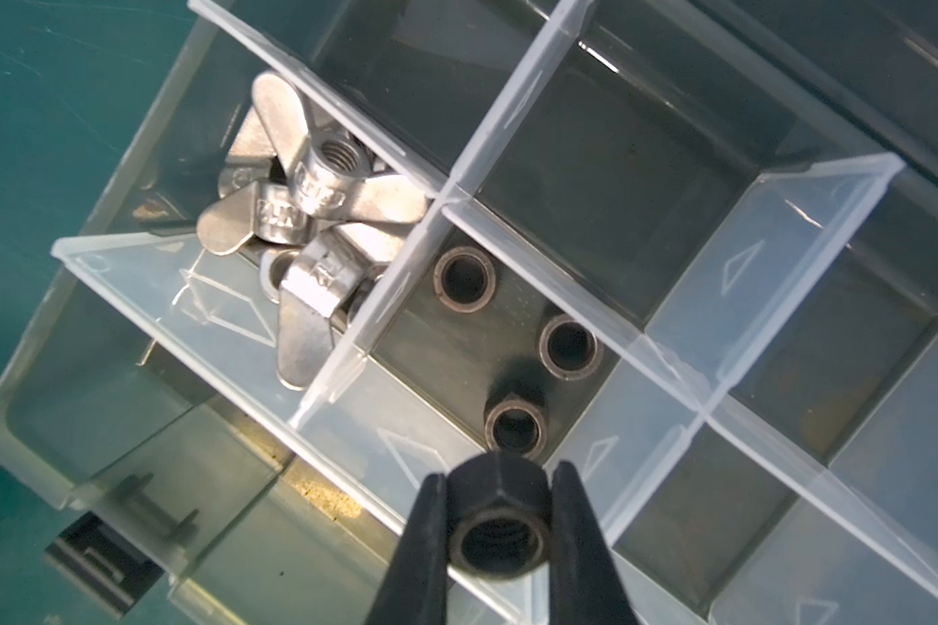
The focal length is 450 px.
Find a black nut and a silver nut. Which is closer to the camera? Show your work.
Black nut: pixel (500, 495), depth: about 8.1 cm
Silver nut: pixel (572, 351), depth: about 15.1 cm
Compare the depths: 8.1 < 15.1
Closer to the camera: black nut
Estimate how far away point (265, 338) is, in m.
0.128
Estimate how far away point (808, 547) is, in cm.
13.7
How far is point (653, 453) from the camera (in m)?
0.102
